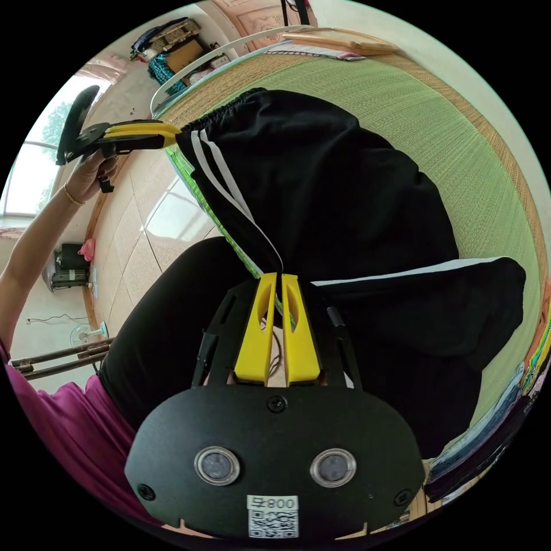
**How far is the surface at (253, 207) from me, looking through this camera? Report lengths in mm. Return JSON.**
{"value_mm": 202}

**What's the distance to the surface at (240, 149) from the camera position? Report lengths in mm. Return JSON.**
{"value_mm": 198}

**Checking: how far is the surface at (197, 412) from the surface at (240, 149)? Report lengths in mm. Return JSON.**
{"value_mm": 294}

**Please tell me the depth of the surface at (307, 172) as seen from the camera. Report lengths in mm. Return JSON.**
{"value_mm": 181}

